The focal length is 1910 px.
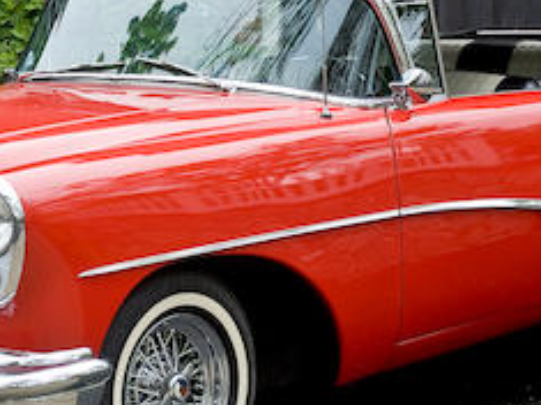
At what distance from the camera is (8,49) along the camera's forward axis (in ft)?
31.6

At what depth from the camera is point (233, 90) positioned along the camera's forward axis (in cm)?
579

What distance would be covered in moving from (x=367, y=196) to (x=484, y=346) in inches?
79.7

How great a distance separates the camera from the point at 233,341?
17.3ft

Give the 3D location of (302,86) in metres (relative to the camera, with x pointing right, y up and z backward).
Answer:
(0.10, 0.35, -5.79)

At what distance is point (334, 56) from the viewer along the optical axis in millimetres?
5839

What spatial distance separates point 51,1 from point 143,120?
1355 millimetres

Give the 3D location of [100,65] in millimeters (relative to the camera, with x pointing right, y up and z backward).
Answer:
(-551, 443, -6162)

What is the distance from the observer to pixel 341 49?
19.2 ft

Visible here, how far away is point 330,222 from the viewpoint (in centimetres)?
542

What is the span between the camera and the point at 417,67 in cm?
597

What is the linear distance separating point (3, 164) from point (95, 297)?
0.42 meters

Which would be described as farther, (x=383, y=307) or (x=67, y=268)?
(x=383, y=307)

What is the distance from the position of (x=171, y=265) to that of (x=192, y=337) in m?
0.26

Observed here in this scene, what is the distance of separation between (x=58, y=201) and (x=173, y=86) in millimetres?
1196

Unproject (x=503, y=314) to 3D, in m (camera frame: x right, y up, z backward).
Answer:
(0.75, -0.36, -6.16)

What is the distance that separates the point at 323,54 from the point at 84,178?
1.22 meters

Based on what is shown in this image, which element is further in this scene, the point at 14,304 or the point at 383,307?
the point at 383,307

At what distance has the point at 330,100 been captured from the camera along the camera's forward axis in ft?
18.9

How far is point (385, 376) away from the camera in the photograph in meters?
6.89
